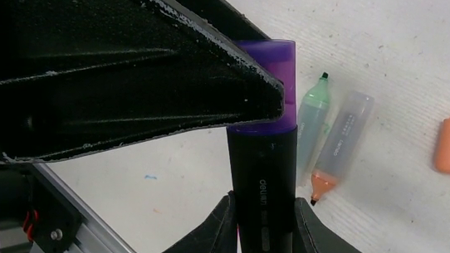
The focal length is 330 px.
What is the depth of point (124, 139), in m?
0.097
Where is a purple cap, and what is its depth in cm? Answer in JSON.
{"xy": [273, 55], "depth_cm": 11.2}
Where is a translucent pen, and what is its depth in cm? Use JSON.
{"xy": [330, 168], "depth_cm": 27.2}
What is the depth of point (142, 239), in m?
0.360
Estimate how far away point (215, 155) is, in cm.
32.7
